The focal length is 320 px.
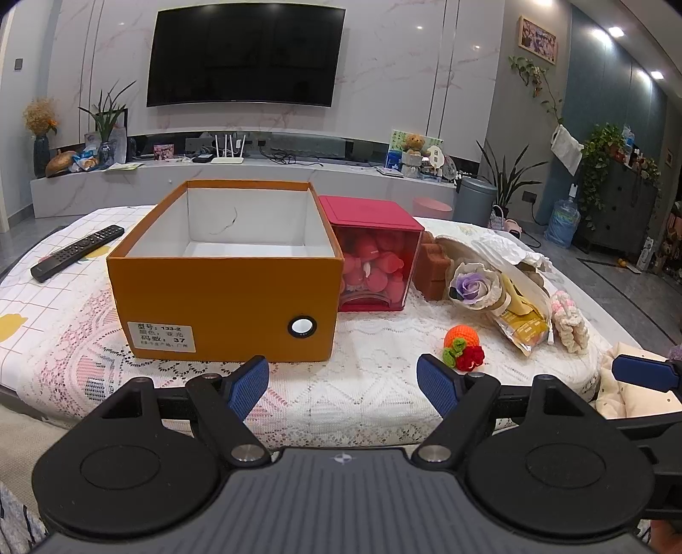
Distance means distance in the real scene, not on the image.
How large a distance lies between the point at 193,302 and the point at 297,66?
186.7cm

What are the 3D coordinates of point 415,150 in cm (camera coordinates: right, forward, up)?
(49.6, 196.3, 90.5)

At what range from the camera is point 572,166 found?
6.870ft

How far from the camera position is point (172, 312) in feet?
0.859

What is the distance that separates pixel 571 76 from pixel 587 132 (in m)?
0.562

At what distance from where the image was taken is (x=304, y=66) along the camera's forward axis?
1577 millimetres

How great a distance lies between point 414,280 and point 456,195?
68.55 inches

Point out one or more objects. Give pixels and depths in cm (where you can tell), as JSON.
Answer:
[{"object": "open orange cardboard box", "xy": [226, 307], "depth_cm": 27.0}, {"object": "red-lidded clear plastic bin", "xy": [375, 264]}, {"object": "lace-covered worktop", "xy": [341, 384]}]

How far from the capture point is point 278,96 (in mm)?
1658

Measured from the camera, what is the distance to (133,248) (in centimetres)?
28.0

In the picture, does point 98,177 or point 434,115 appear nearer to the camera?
point 98,177

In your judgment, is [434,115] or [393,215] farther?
[434,115]

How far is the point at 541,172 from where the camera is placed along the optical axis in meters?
2.241

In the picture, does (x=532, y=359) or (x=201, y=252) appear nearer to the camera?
(x=532, y=359)

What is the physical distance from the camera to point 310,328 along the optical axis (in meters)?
0.301

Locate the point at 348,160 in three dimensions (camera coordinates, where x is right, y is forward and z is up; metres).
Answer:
(0.050, 2.072, 0.853)

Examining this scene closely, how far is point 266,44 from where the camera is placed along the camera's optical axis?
1465 mm

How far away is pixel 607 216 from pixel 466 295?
10.091 feet
